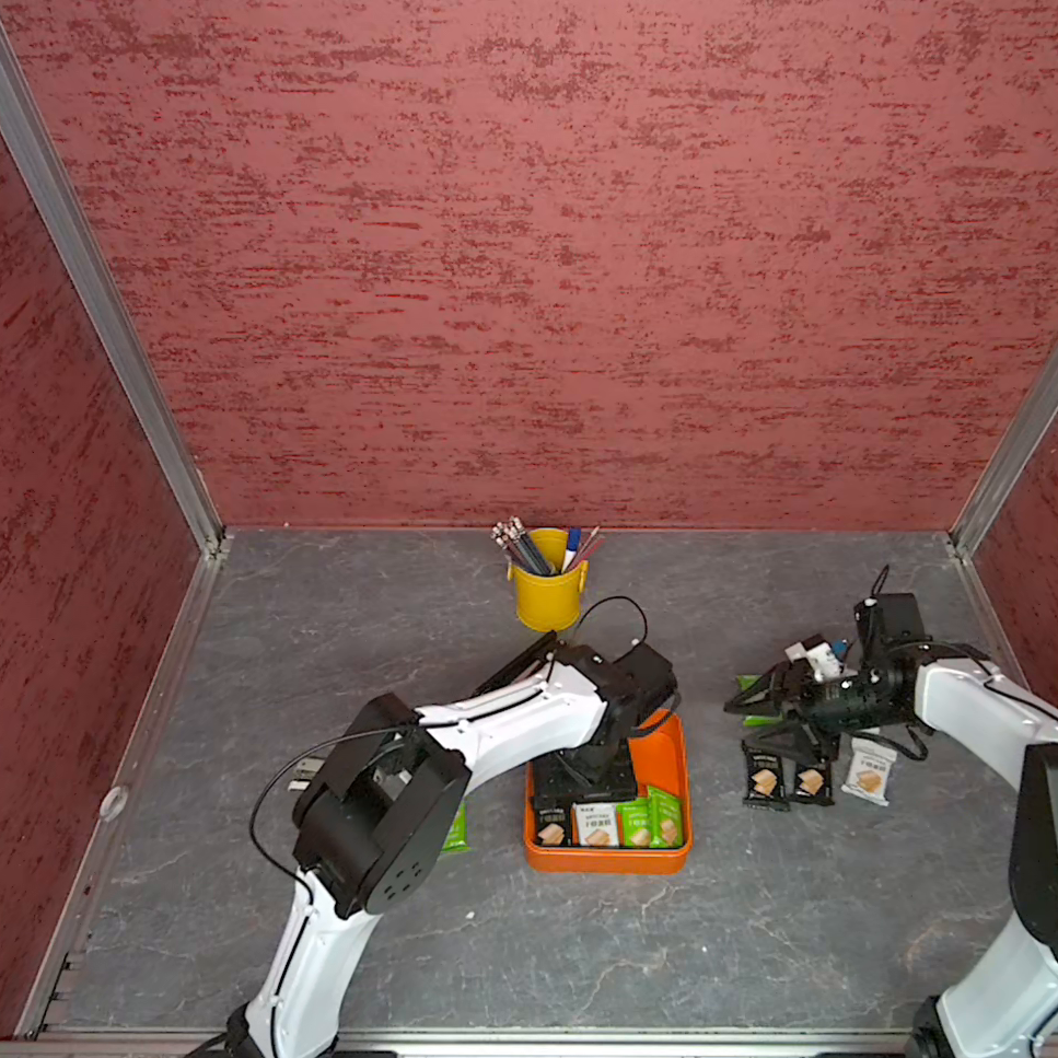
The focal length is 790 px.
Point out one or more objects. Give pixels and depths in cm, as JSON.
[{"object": "coloured pencils bunch", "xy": [509, 535], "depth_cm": 99.1}, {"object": "yellow pencil cup", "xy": [547, 600], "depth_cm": 107.4}]
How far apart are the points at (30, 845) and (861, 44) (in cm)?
117.4
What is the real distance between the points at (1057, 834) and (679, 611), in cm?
68.5
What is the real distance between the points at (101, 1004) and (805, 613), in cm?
97.7
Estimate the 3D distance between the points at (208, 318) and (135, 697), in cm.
50.7
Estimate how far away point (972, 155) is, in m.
0.841
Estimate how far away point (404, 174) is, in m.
0.852
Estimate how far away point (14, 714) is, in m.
0.829
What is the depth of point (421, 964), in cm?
83.5
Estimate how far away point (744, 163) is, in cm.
84.5
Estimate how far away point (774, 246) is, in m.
0.914
